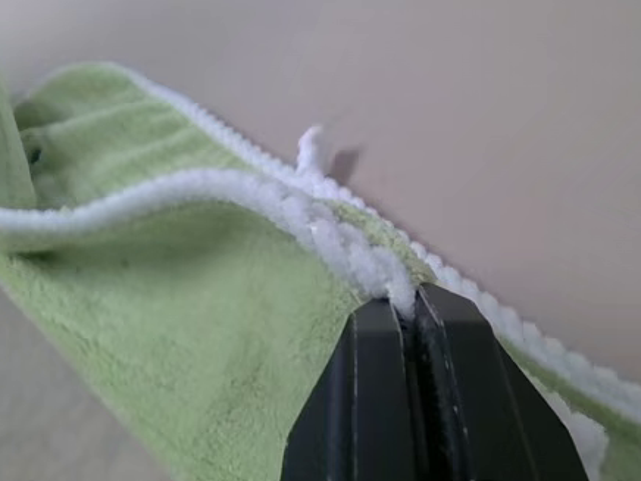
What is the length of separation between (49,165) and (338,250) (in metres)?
0.22

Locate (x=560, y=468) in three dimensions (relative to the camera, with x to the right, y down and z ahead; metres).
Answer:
(0.025, 0.024, 0.058)

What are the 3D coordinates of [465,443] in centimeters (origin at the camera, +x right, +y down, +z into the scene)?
(1.5, 2.1, 5.8)

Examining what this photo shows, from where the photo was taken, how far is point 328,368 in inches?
2.83

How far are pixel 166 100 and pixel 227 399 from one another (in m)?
0.18

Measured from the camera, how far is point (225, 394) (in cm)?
14.2

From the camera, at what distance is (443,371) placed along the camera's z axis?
6.8cm

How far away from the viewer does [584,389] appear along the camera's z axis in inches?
4.70

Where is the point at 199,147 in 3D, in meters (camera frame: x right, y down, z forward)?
(-0.051, -0.039, 0.250)

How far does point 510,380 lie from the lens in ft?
0.22

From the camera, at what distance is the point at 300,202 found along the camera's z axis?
0.11 metres

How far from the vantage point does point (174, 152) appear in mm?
250

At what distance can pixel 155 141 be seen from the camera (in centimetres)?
26.2

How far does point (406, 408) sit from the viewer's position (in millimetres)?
62

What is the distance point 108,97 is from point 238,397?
21.7 centimetres

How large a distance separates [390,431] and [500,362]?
0.02m
